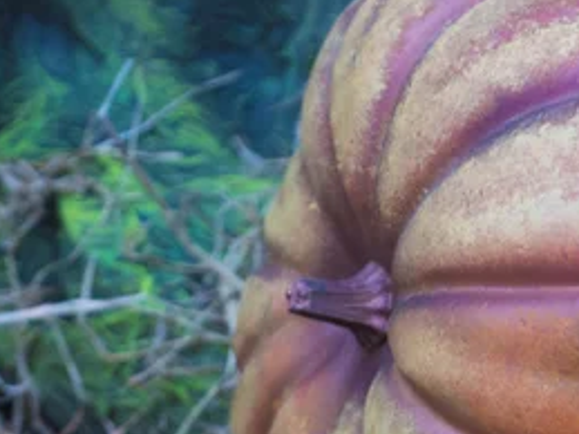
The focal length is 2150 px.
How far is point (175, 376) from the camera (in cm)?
159.4
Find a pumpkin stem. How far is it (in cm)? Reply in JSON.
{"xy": [347, 303], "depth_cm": 117.6}
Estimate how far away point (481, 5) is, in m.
1.19
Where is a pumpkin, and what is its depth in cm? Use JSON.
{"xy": [526, 289], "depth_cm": 109.9}
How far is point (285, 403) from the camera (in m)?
1.25
